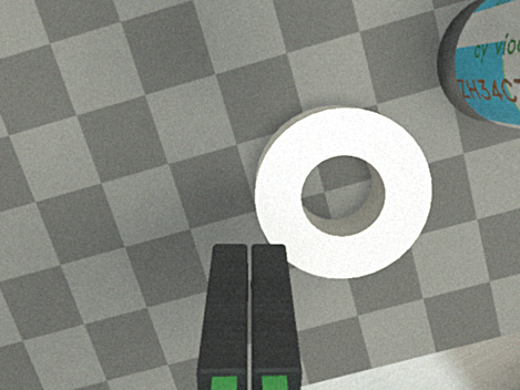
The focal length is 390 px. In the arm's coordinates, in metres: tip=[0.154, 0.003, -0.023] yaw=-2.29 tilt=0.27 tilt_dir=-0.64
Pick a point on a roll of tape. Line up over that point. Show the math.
Roll of tape: pixel (367, 226)
Where the gripper would land: (252, 202)
Error right in the image: about 0.044 m
Error up in the image: about -0.004 m
Image right, in the arm's axes = (cos(yaw), sin(yaw)) = (cos(-2.29), sin(-2.29)) = (-0.659, -0.752)
Image up, in the arm's axes = (-sin(yaw), cos(yaw)) = (0.752, -0.659)
Move = error right * image right + error up * image up = 0.044 * (-0.659, -0.752) + (-0.004) * (0.752, -0.659) = (-0.032, -0.030) m
Goal = tip + move = (0.154, 0.003) + (-0.032, -0.030) = (0.122, -0.027) m
Length of the move = sqrt((-0.032)^2 + (-0.030)^2) = 0.044 m
Lined up already (within 0.02 m)? 0.044 >= 0.02, so no
